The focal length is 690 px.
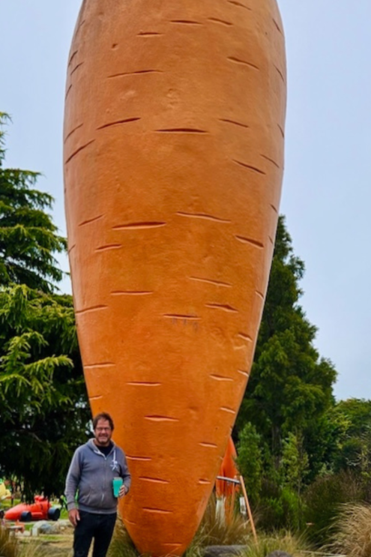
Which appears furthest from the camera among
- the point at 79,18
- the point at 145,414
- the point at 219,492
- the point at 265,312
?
the point at 265,312

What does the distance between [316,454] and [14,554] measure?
55.2 feet

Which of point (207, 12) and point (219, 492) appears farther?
point (219, 492)

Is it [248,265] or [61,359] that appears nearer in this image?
[248,265]

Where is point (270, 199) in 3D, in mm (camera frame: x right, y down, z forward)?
(653, -613, 5321)

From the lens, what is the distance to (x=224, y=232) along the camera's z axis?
16.0 ft

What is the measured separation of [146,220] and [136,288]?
0.48 meters

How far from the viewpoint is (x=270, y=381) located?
62.5ft

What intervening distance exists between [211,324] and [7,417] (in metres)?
5.47

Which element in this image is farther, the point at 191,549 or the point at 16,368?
the point at 16,368

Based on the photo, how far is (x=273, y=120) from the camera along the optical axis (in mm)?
5395

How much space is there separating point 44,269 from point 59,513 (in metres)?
6.65

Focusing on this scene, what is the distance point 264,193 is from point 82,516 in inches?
104

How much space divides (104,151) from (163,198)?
0.61 meters

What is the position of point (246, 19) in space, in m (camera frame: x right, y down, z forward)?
(0.47, -1.99, 5.31)

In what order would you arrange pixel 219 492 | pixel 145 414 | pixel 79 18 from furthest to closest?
pixel 219 492
pixel 79 18
pixel 145 414

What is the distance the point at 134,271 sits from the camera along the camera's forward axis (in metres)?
4.80

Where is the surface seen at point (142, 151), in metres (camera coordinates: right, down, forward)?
(-0.30, -0.90, 4.89)

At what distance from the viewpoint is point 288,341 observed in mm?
19212

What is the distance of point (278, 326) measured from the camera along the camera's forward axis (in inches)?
783

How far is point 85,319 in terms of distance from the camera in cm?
513

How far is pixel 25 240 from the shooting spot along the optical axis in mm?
11419

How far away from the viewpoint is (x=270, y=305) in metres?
20.1
